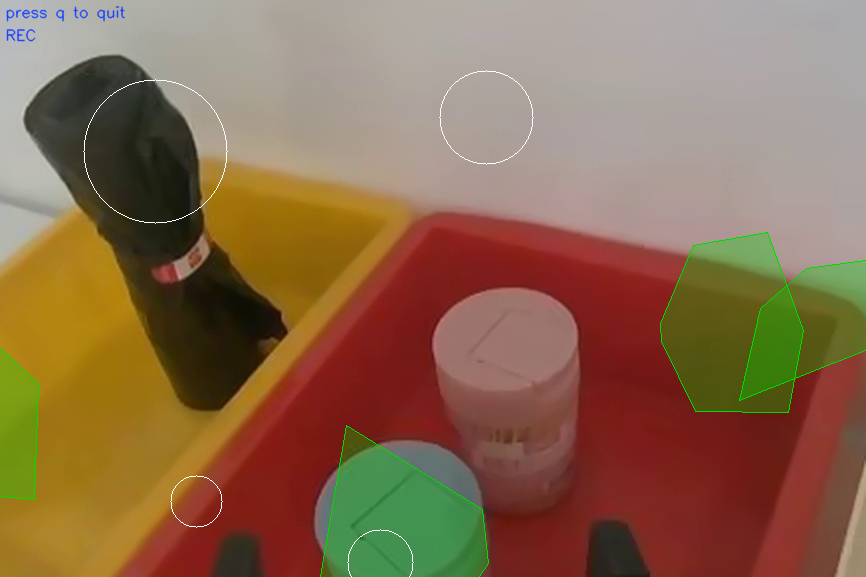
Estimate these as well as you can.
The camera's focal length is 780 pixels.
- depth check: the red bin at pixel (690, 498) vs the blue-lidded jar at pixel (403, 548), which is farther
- the red bin
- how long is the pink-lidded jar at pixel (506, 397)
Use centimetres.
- 8.7 centimetres
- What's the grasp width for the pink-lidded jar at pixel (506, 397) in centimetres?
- 4.6 centimetres
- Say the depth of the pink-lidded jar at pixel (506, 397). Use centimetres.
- 25.5 centimetres
